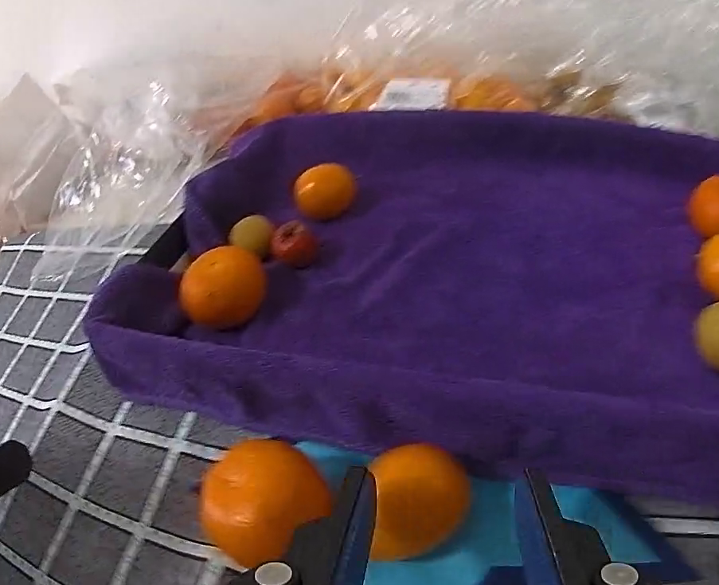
Q: Which lies at the greater depth: the spot at pixel <76, 56> or the spot at pixel <421, 94>?
A: the spot at pixel <76, 56>
Q: How much distance separates the camera from the spot at pixel <443, 1>?
A: 0.334 m
Q: Give me the range from the camera to the spot at pixel <269, 449>.
A: 0.140 m
